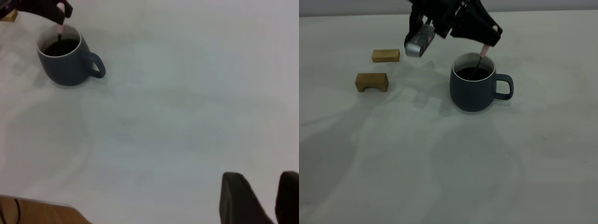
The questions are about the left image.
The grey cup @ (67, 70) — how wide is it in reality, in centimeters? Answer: 10.1
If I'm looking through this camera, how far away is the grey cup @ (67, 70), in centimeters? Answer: 53.9
